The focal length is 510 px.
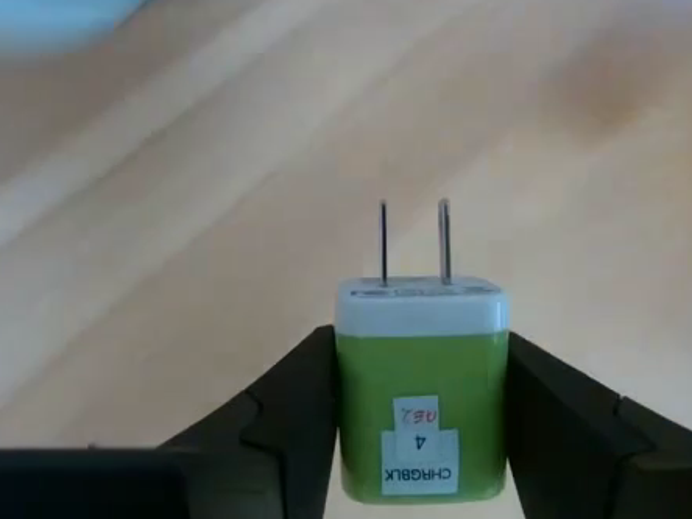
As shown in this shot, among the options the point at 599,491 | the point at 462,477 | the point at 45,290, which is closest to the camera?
the point at 599,491

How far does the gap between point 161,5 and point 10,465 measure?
16.3 cm

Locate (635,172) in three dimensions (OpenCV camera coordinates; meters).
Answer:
(0.139, -0.042, 0.236)

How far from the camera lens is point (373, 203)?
0.604ft

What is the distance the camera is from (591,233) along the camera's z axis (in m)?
0.222

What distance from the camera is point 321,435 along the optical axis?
0.259 feet

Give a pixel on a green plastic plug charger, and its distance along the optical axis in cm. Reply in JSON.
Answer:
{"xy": [423, 385], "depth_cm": 8.8}

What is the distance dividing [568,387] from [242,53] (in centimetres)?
14.8

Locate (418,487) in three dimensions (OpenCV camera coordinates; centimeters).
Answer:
(1.3, 4.1, 8.9)

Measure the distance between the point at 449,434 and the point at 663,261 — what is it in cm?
20.5

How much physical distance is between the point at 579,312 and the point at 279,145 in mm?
145

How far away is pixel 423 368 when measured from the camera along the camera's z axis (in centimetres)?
8.8

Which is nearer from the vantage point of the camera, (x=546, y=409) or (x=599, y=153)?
(x=546, y=409)

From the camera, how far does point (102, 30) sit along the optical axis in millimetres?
156

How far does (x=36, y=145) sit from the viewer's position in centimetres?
14.7

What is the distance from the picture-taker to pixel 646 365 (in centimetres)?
22.7

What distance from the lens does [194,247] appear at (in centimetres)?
16.0

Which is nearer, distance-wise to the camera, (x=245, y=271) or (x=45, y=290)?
(x=45, y=290)
